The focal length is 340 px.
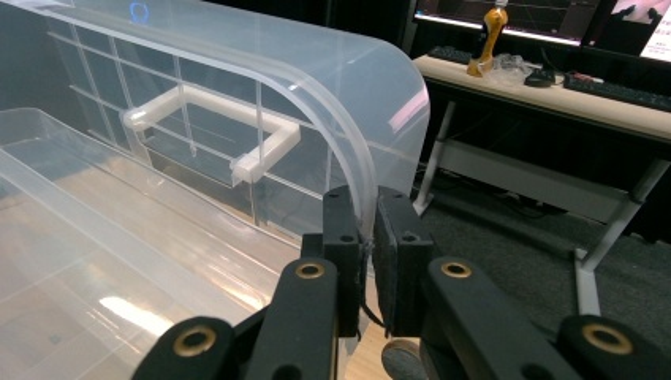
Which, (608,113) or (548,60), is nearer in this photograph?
(608,113)

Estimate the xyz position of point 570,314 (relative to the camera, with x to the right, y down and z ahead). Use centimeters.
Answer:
(87.9, 45.8, 126.7)

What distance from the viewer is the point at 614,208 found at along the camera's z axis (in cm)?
130.6

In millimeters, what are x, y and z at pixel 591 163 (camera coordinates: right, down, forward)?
(1170, -124, 1552)

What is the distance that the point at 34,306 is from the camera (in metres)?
0.223

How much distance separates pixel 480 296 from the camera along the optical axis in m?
0.066

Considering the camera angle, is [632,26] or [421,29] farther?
[421,29]

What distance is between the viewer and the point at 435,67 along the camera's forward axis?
3.588 ft

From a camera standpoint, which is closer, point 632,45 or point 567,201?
point 632,45

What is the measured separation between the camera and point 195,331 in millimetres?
59

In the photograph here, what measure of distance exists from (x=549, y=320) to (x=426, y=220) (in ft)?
2.048

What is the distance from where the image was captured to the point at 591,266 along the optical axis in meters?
1.406

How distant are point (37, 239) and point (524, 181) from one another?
5.106 ft

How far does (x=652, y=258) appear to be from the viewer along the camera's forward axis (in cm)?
159.2

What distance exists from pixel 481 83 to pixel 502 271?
0.815 m

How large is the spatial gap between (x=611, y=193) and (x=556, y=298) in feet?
1.473

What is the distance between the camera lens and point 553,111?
0.843m
